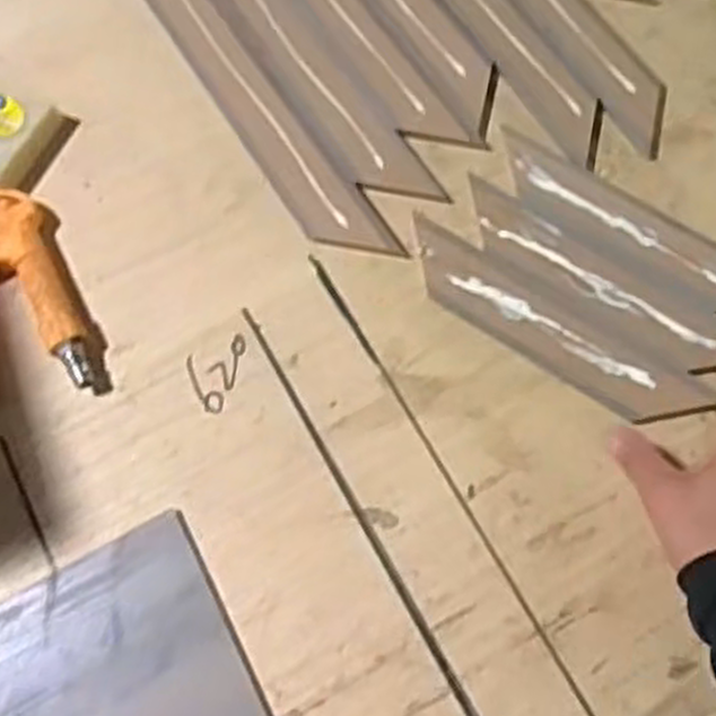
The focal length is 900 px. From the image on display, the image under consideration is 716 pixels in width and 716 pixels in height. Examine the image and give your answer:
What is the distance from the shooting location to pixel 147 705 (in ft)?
1.627

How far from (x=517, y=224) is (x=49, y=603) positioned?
341mm

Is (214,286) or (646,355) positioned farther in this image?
(214,286)

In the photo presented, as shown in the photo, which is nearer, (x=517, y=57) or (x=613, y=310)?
(x=613, y=310)

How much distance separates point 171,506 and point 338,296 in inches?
6.08

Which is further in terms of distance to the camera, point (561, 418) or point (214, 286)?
point (214, 286)

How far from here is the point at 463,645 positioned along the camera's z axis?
1.615 feet

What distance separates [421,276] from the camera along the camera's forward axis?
1.861ft

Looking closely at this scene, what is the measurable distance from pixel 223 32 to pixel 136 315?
21.7 cm

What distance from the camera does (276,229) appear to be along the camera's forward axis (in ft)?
1.941

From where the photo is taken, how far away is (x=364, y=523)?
1.712ft

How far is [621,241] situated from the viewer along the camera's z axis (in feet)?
1.826

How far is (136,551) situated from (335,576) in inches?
4.25

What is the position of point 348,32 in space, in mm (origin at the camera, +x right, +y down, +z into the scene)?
(-6, -234, 635)

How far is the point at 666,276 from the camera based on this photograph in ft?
1.787

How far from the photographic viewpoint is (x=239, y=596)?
20.11 inches

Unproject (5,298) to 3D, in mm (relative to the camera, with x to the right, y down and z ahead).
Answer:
(-211, -39, 592)

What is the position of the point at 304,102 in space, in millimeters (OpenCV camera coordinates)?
(-35, -176, 616)

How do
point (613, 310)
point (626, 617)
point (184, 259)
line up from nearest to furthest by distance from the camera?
point (626, 617)
point (613, 310)
point (184, 259)

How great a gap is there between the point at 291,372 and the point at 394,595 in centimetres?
14.4

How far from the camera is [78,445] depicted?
1.813 ft

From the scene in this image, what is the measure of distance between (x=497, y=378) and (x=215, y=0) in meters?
0.348

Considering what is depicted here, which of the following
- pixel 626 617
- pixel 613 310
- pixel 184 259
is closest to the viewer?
pixel 626 617
